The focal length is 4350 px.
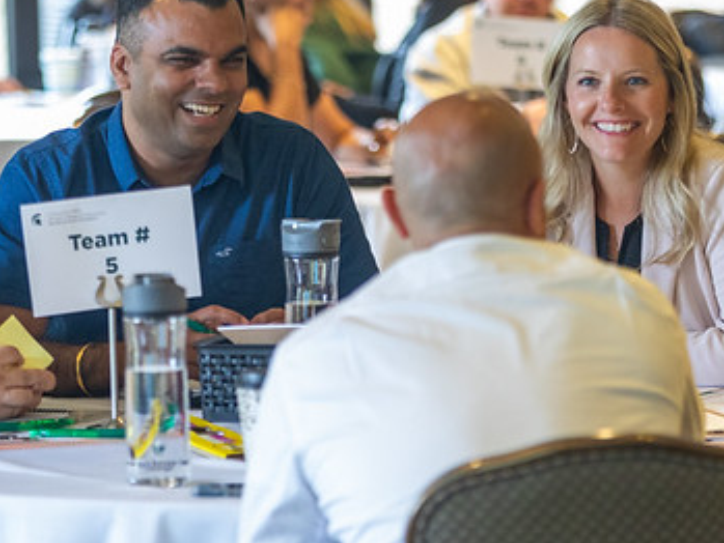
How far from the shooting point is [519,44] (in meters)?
12.2

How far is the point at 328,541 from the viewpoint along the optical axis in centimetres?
460

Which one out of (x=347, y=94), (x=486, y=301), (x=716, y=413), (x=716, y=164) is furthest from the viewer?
(x=347, y=94)

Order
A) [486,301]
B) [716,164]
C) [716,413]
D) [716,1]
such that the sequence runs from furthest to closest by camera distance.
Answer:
[716,1] > [716,164] > [716,413] > [486,301]

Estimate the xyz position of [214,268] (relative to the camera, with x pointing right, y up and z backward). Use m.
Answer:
(-0.24, 0.01, -7.10)

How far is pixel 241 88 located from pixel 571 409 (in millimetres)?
2906

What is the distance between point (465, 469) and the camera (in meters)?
4.04

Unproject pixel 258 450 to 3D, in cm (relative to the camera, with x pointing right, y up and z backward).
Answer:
(-11, -18, -447)

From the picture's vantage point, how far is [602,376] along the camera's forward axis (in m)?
4.31

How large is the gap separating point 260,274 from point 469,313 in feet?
9.42

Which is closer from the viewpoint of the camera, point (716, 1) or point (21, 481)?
point (21, 481)

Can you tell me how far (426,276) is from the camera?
173 inches

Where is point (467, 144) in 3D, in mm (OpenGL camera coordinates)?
(110, 132, -4508)

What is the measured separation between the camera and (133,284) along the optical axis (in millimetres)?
5279

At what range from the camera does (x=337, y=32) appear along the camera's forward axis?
15.5 meters

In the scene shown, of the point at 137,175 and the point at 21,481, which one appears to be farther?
the point at 137,175

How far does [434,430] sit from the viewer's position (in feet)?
13.8

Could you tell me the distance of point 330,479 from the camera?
436 centimetres

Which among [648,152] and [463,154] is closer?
[463,154]

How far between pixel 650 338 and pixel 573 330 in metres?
0.15

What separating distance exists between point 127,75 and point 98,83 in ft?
22.0

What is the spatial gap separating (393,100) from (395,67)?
0.84ft

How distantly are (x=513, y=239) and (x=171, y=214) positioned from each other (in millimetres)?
1634
